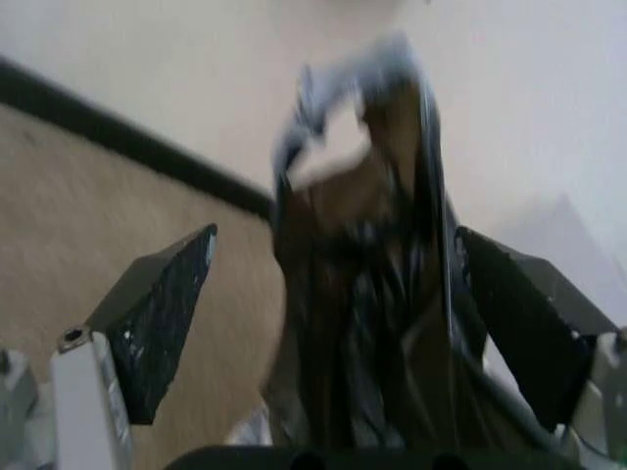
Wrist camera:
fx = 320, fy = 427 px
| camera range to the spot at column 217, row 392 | 42.7 centimetres |
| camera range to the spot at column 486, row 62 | 54.8 centimetres |
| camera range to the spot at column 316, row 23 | 45.1 centimetres |
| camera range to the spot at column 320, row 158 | 60.2 centimetres |
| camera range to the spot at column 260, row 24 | 43.6 centimetres |
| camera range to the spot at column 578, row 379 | 7.4 centimetres |
